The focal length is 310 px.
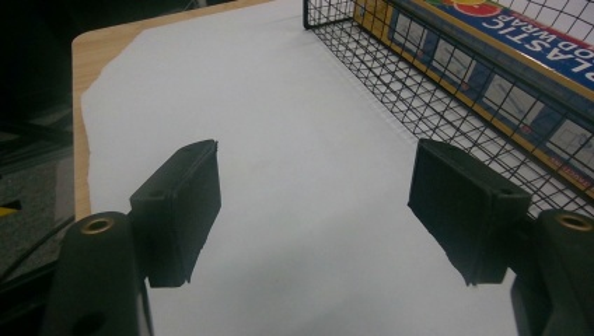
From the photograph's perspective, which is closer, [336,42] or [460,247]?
[460,247]

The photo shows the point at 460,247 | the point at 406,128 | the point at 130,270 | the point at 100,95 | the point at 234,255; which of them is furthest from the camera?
the point at 100,95

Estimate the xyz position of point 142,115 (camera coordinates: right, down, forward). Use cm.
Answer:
(-12.6, -4.3, 24.7)

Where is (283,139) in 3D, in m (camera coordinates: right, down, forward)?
(-0.010, -0.022, 0.227)

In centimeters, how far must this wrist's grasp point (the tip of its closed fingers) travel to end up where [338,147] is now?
11.5

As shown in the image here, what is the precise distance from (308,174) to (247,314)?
0.094 meters

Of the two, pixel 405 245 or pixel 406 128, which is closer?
pixel 405 245

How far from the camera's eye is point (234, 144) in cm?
22.3

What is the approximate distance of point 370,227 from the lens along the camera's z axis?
177 millimetres

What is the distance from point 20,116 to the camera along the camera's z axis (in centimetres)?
123.3

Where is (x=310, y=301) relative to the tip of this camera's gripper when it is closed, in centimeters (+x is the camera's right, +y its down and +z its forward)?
(0.2, 7.1, 4.3)

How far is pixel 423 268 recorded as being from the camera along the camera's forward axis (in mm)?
161

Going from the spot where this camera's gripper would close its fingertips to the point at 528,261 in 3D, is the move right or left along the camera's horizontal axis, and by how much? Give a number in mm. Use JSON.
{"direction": "right", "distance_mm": 47}

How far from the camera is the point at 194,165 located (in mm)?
84

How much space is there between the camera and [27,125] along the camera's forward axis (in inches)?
40.46

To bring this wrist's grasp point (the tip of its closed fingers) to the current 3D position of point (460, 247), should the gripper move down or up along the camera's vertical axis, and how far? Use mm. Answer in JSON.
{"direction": "down", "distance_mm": 26}

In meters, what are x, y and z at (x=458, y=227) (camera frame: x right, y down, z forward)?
(0.045, 0.016, 0.083)

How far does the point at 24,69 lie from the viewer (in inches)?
45.21

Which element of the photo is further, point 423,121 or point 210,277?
point 423,121

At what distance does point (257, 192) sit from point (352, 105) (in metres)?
0.113

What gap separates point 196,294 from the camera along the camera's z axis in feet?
0.505

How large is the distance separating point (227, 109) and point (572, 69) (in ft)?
0.754

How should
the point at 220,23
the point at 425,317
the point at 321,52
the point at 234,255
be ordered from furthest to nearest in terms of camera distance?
the point at 220,23
the point at 321,52
the point at 234,255
the point at 425,317

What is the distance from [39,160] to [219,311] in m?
1.369

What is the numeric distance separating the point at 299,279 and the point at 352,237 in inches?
1.52

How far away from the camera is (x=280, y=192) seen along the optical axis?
195 mm

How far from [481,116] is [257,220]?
7.47 inches
